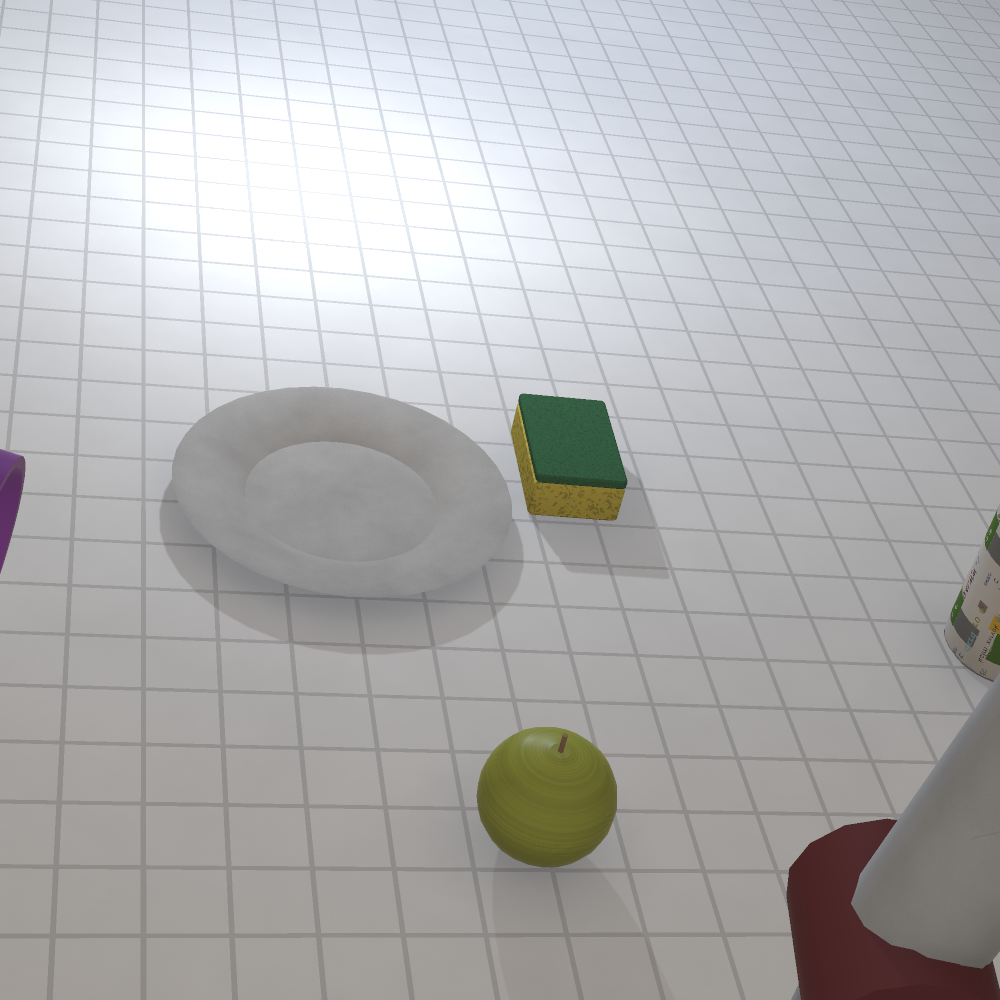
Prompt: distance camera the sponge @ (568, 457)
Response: Maybe 1073 millimetres.

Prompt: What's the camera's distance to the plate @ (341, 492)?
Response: 1048 millimetres.

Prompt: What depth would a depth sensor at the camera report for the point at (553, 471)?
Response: It's 1059 millimetres away.

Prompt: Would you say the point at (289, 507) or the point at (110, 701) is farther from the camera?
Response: I think the point at (289, 507).

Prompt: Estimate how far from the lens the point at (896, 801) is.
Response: Close to 936 millimetres.

